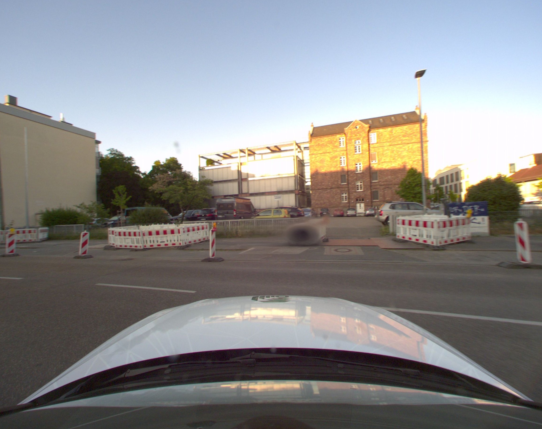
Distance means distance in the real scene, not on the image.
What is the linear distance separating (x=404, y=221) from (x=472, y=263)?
12.2 ft

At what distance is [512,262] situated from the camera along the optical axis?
20.7 feet

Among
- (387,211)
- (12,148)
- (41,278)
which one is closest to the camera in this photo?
(41,278)

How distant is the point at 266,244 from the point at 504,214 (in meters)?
13.1

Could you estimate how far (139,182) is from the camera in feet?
145

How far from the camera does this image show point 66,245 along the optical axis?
1576 cm

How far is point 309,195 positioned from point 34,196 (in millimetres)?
48082

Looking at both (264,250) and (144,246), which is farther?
(144,246)

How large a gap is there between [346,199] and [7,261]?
47.4 metres

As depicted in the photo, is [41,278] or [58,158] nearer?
[41,278]

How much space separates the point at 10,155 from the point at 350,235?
40.7 metres

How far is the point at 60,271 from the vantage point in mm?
7933

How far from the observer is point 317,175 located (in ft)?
163

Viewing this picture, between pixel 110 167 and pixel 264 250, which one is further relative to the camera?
pixel 110 167

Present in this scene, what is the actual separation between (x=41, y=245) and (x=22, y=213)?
19.8m

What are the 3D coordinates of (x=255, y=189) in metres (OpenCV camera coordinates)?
(-3.67, -5.77, 54.13)

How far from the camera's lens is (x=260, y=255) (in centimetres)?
933

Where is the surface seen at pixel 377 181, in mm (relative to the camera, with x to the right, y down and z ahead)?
(20812, -6432, 45051)

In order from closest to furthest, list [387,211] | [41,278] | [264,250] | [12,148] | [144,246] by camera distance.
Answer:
1. [41,278]
2. [264,250]
3. [144,246]
4. [387,211]
5. [12,148]

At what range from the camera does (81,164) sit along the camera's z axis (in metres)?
35.5

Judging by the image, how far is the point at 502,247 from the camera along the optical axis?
831 cm

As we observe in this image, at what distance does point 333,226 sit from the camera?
17.5 metres

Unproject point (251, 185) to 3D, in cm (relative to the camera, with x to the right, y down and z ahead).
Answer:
(-474, -698, 5445)
